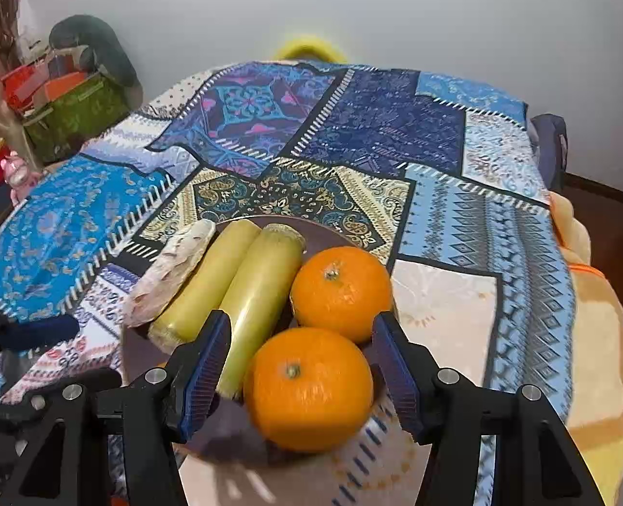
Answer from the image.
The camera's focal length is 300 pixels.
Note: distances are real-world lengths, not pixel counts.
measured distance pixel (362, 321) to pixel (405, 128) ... 11 inches
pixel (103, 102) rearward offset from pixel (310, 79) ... 25 inches
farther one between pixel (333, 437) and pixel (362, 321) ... pixel (362, 321)
